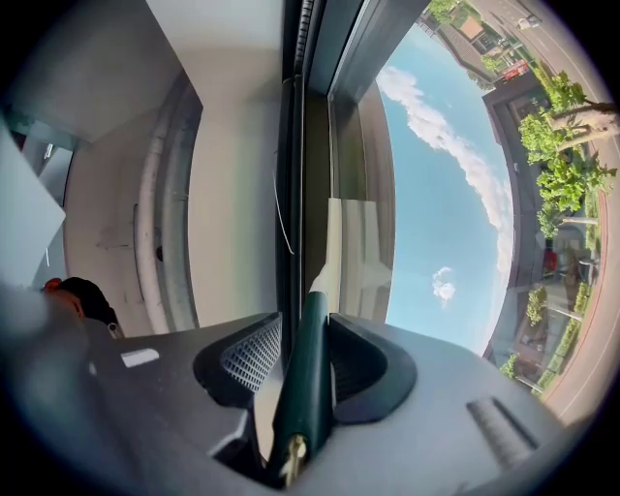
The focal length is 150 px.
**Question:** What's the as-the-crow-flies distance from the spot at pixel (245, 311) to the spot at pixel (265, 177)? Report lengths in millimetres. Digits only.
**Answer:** 346

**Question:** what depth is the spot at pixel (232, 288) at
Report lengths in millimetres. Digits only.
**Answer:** 343

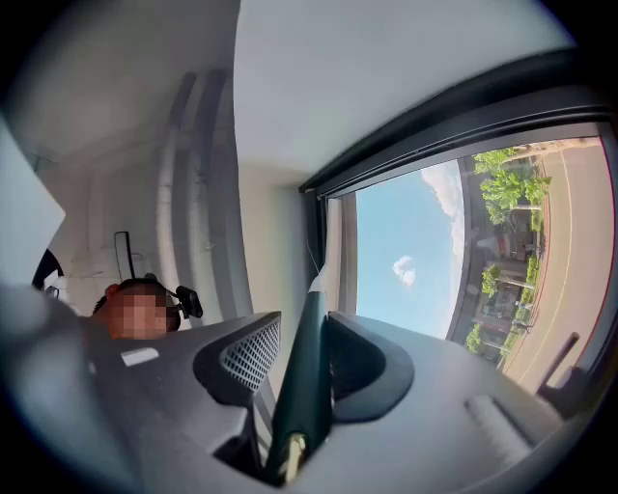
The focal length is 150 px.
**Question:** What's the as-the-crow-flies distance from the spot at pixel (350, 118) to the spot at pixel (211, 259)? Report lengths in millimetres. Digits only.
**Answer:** 801

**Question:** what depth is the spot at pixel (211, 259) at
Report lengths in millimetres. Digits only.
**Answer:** 680

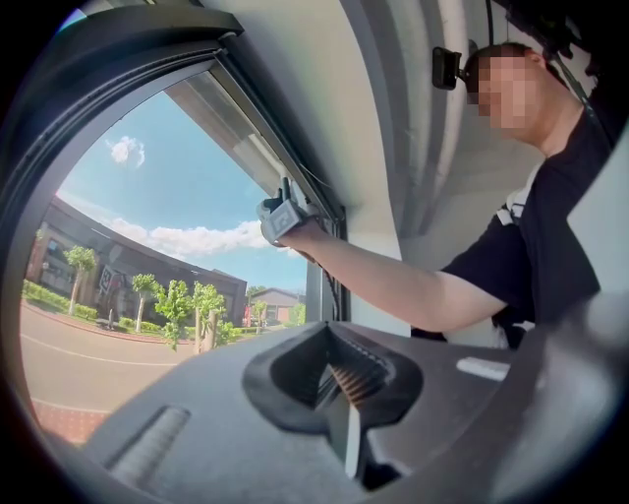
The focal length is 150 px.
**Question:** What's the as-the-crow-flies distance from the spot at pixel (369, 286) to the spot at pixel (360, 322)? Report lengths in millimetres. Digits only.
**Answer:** 409

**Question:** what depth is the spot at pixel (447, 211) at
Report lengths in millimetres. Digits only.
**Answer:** 1422

